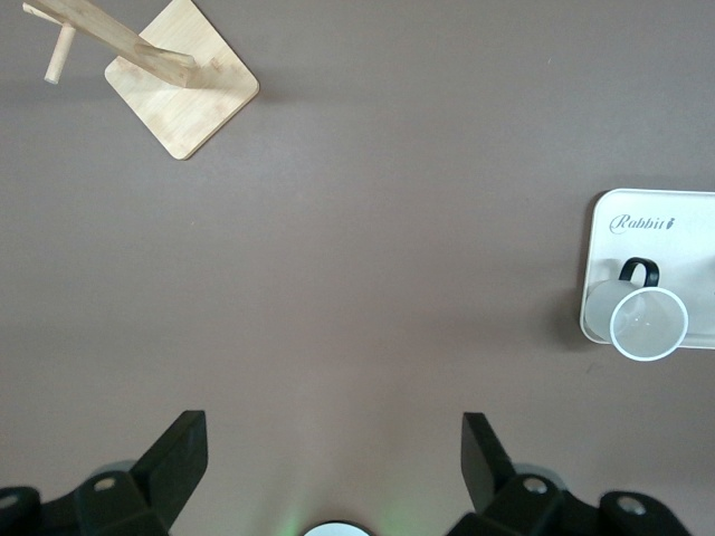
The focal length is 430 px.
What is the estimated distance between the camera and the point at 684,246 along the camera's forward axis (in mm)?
605

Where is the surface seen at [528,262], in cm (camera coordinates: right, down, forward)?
(24.1, -1.4, 62.1)

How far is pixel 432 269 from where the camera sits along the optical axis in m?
0.63

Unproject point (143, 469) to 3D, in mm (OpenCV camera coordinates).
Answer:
(-58, 53, 115)

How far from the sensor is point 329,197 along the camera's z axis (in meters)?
0.62

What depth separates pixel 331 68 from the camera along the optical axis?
1.944 feet

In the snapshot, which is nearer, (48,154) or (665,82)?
(665,82)

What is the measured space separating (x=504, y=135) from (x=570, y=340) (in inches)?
12.27

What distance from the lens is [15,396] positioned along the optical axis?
0.69 meters

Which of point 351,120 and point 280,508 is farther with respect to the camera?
point 280,508

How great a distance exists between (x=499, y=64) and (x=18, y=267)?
2.519ft

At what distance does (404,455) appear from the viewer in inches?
26.58

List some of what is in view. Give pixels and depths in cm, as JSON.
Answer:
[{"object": "wooden stand", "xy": [168, 77], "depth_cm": 56.3}]

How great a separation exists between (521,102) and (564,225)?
0.18m

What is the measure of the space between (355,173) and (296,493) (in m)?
0.51

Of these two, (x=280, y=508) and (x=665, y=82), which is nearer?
(x=665, y=82)

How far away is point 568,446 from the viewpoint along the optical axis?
660 mm

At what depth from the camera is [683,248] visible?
1.986ft
